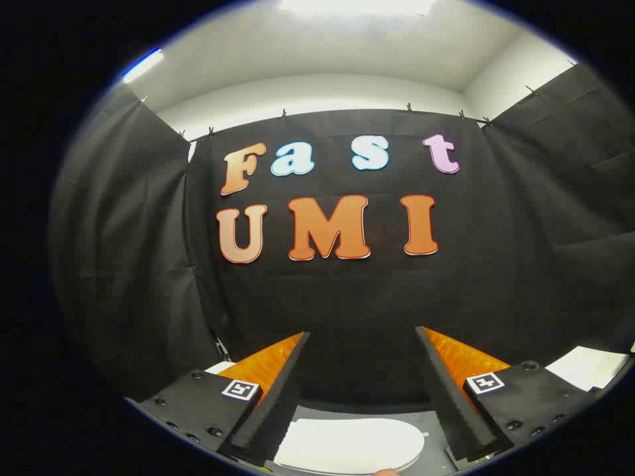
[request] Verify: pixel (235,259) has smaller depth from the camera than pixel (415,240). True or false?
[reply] false
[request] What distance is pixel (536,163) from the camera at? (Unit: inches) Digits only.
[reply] 26.9
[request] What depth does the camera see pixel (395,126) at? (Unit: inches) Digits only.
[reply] 45.3
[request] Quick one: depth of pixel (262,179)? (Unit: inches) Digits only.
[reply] 46.5
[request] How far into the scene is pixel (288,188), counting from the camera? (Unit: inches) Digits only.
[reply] 44.5
